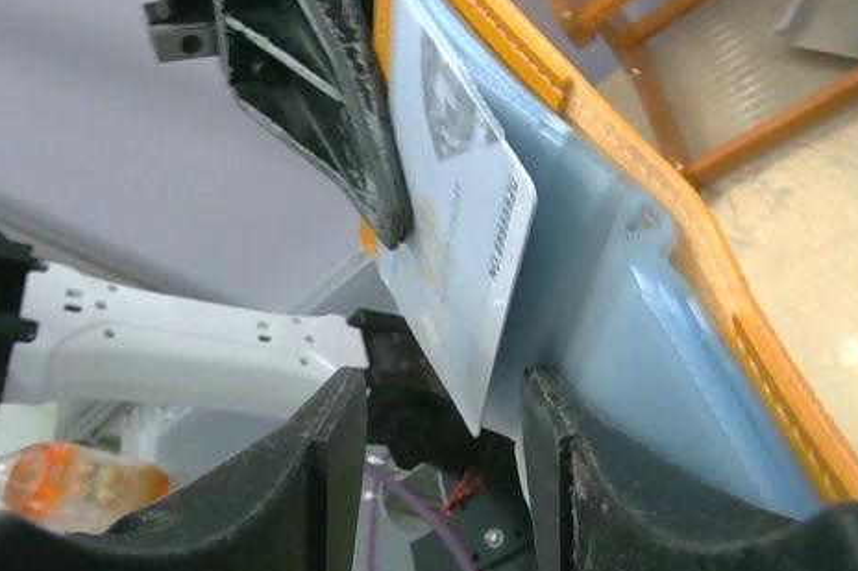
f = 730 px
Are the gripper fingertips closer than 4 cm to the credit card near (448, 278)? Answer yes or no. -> Yes
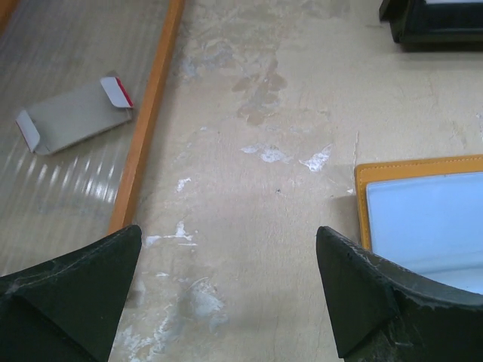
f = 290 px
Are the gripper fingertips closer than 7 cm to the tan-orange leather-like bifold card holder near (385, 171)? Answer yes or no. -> No
